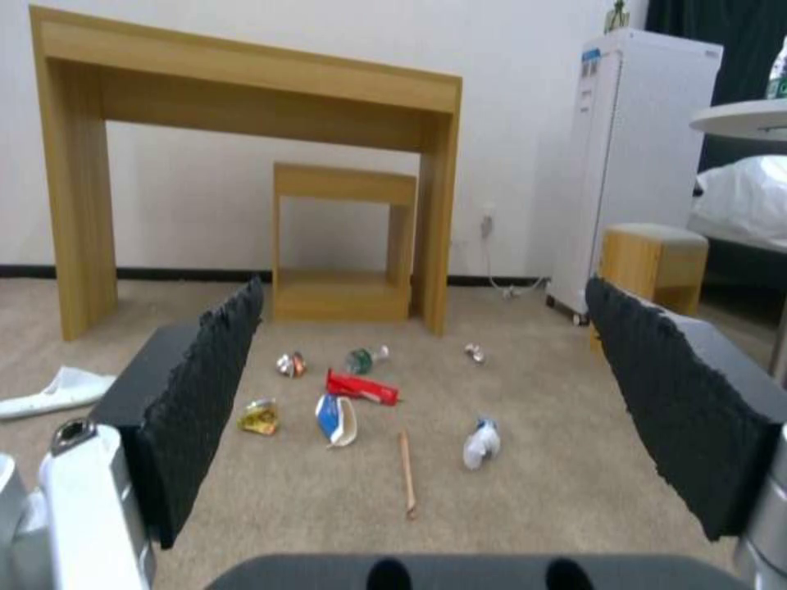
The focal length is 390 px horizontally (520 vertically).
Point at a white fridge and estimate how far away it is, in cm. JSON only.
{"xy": [631, 156], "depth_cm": 174.1}
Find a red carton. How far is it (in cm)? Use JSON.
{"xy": [361, 387], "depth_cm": 113.4}
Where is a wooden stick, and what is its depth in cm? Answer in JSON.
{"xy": [406, 470], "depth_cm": 88.1}
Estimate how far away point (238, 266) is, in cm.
195.0
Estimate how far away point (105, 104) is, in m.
1.459
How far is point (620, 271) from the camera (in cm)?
151.4
